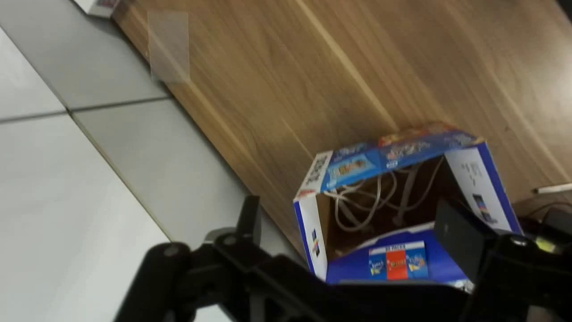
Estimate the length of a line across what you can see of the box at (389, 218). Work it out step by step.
Real size ≈ 24.9 cm
Edges: (303, 241), (503, 188)
Size in pixels = √((503 - 303)² + (241 - 188)²) = 207 px
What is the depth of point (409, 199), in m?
0.63
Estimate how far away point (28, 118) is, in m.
0.44
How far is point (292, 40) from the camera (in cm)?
61.3
